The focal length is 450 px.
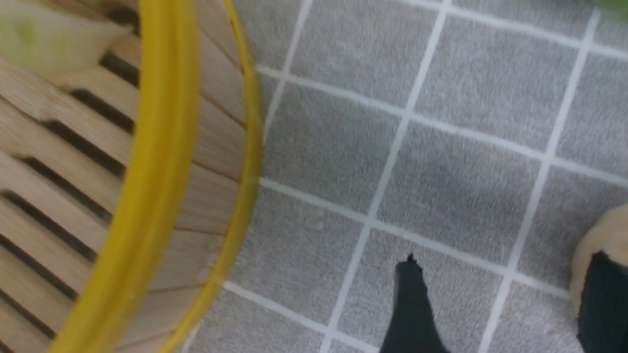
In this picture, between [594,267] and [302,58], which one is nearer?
[594,267]

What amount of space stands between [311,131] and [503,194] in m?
0.07

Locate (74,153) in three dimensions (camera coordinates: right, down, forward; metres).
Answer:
(-0.082, -0.008, 0.158)

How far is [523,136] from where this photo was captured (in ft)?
0.49

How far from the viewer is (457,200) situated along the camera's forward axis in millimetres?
152

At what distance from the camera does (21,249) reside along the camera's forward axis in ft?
0.52

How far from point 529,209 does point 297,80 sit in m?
0.09

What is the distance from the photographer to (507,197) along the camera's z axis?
0.489 feet

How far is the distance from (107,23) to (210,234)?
0.08m

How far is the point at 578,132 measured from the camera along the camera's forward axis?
14.8 cm

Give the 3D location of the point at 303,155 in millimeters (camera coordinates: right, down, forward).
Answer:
(-4, -8, 165)

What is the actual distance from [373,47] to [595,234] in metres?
0.09

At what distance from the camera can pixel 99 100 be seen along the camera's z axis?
0.511 ft

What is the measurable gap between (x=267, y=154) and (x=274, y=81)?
2.7cm

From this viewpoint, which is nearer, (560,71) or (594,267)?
(594,267)

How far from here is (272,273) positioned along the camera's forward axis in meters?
0.16

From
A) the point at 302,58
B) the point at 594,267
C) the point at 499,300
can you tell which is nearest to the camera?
the point at 594,267

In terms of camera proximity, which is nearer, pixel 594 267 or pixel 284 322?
pixel 594 267

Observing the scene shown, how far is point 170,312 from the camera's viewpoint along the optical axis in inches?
5.58

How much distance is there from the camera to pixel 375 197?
158 millimetres

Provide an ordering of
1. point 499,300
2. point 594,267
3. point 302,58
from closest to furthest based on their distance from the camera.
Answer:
point 594,267 → point 499,300 → point 302,58

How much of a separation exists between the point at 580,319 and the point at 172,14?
12.6 cm

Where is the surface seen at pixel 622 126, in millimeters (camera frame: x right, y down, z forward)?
(99, -16, 145)
